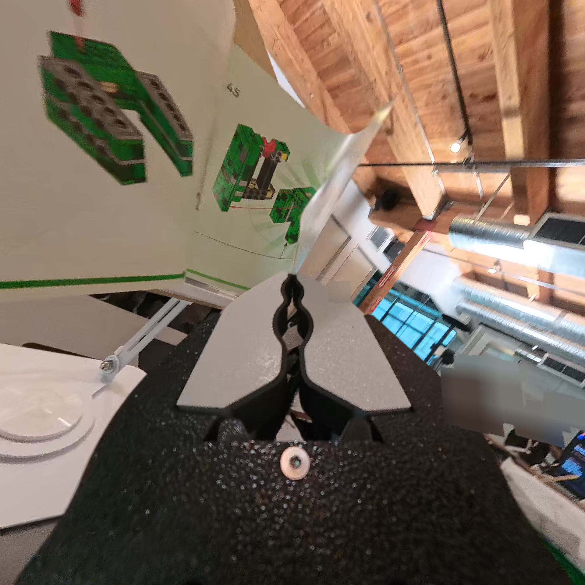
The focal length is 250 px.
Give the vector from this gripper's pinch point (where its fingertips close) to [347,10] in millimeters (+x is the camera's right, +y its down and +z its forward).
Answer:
(491, -2500, 2037)

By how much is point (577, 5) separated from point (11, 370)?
123.78 inches

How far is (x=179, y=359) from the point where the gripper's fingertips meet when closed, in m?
0.08

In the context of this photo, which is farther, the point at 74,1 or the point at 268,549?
the point at 74,1

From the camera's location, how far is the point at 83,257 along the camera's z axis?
9.2 centimetres

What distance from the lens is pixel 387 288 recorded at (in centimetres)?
409.6

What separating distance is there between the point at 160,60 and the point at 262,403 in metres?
0.15

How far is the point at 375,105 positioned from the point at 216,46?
133.56 inches

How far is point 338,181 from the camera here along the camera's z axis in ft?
0.40

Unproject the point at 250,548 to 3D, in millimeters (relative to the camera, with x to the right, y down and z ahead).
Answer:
(-7, 41, 39)

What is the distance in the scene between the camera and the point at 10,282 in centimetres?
7.9

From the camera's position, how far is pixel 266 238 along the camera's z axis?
24.8 cm

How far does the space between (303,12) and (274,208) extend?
3989 millimetres

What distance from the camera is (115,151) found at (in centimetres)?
9.7

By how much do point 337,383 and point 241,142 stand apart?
0.693ft

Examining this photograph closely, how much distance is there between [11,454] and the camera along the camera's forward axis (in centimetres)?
17.1

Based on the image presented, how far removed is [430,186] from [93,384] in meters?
4.37

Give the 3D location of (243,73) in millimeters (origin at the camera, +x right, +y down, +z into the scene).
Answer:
(-38, -172, 193)

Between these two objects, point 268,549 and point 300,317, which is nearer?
point 268,549

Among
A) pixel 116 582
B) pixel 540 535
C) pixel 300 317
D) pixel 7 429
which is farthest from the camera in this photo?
pixel 540 535

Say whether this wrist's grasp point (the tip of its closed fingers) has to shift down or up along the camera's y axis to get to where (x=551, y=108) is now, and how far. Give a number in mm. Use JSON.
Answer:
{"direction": "up", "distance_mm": 1570}

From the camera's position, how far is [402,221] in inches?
172.69

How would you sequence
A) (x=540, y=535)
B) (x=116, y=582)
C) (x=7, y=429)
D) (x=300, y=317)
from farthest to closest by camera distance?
(x=540, y=535) → (x=7, y=429) → (x=300, y=317) → (x=116, y=582)

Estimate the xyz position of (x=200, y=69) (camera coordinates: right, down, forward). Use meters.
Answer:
(-0.051, -0.123, 0.135)

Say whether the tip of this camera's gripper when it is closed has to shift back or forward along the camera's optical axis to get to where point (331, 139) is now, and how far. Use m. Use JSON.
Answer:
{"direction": "forward", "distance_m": 0.117}

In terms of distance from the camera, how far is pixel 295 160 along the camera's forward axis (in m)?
0.25

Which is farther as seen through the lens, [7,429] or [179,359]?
[7,429]
